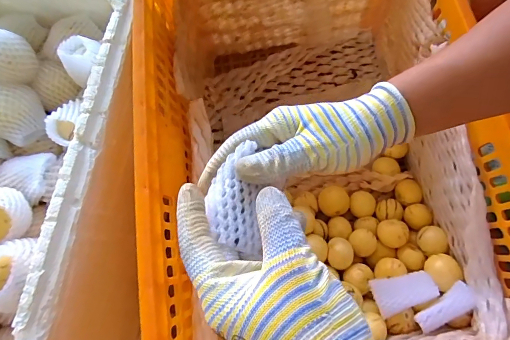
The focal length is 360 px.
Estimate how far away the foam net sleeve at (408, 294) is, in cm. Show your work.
Endpoints: (375, 301), (432, 278)
Actual span ~ 9.0 cm
Span in pixels = sqrt((432 - 375)**2 + (301 - 278)**2) = 61 px
Depth = focal length * actual span / span in pixels = 360 * 9.0 / 61 = 53.1 cm
